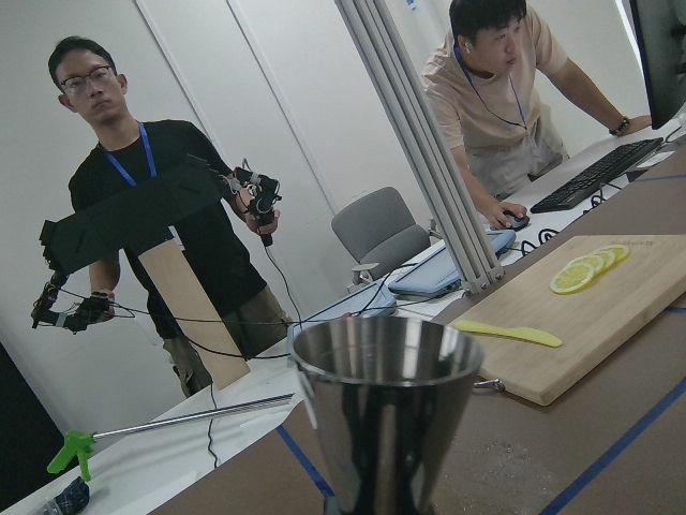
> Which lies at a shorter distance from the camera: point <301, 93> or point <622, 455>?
Point <622, 455> is closer.
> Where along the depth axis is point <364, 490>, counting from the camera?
Close to 0.19 m.
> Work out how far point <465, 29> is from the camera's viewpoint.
I'd say 1.51 m.
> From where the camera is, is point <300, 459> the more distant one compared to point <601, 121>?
No
